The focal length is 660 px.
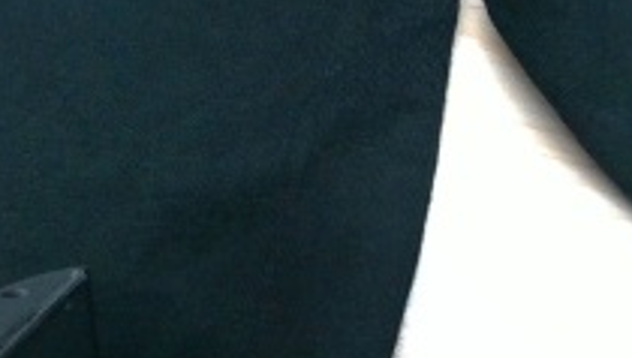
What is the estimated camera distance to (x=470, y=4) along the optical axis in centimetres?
13.1

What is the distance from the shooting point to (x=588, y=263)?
0.353 feet

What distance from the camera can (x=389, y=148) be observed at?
104mm

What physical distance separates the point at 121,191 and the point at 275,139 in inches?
0.97

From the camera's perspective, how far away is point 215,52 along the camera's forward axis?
0.120 meters

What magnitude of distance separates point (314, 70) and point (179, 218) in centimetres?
3.6

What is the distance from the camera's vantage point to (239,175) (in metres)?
0.100

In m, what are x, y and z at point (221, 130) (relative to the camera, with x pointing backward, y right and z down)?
(-0.106, -0.015, -0.007)

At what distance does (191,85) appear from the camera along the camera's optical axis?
0.114 metres

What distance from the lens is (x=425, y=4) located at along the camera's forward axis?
12.6 centimetres

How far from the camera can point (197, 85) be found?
11.4 centimetres

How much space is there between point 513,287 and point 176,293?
0.054 m

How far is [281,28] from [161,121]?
1.17 inches

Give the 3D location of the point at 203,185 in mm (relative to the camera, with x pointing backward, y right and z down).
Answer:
(-99, -17, 1)

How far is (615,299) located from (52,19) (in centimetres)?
11.2

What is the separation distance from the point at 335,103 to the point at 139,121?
1.25 inches

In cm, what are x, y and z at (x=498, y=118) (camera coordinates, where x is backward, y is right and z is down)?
(-11.9, 3.3, -1.1)

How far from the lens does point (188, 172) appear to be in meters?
0.101
